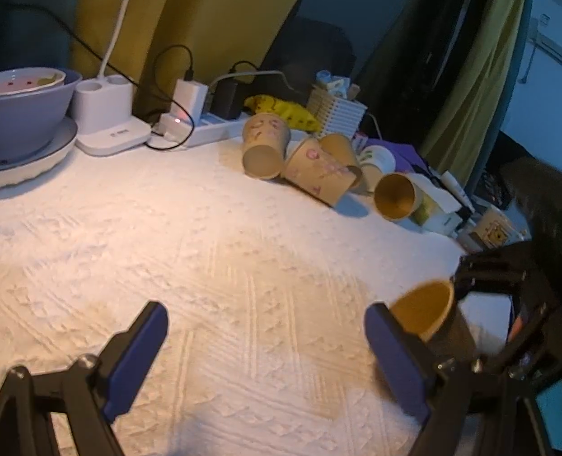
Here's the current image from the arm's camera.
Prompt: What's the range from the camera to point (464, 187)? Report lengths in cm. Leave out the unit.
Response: 107.2

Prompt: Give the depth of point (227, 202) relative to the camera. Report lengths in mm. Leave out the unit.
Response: 291

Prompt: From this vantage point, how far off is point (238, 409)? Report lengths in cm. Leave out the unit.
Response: 13.3

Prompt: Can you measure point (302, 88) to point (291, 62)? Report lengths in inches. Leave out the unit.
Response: 2.8

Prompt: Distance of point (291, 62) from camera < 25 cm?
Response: No

